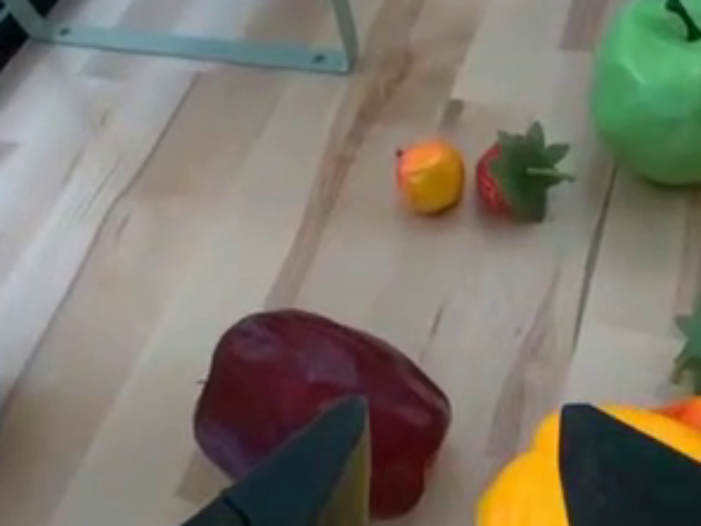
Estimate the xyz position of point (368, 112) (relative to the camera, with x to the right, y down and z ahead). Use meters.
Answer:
(0.009, -0.075, 0.389)

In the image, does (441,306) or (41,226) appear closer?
(441,306)

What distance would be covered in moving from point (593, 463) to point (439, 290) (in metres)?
0.232

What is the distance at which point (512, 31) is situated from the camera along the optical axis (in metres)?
0.402

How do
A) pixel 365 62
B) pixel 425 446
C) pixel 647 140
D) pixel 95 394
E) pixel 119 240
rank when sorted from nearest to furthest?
pixel 425 446, pixel 647 140, pixel 95 394, pixel 119 240, pixel 365 62

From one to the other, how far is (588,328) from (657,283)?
0.113ft

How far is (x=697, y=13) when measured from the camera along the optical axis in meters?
0.293

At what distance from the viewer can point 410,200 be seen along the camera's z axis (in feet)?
1.099

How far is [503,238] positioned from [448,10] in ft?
0.519

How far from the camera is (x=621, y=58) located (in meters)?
0.291

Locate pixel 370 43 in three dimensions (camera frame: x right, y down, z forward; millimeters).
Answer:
(11, -118, 419)

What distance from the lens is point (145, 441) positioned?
0.306m

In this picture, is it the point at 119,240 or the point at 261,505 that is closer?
the point at 261,505

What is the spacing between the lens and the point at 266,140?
0.392 m

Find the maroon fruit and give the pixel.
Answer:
[316,401]

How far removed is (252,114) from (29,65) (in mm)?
158

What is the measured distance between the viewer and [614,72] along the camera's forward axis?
0.294 metres

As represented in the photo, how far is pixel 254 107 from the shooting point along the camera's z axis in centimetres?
40.8
